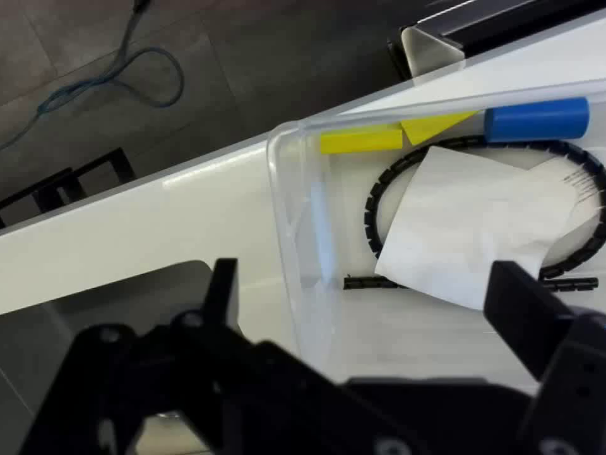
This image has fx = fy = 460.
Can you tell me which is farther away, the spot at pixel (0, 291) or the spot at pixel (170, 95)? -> The spot at pixel (170, 95)
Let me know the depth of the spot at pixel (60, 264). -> Approximately 47.5 cm
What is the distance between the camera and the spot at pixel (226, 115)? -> Approximately 125.7 cm
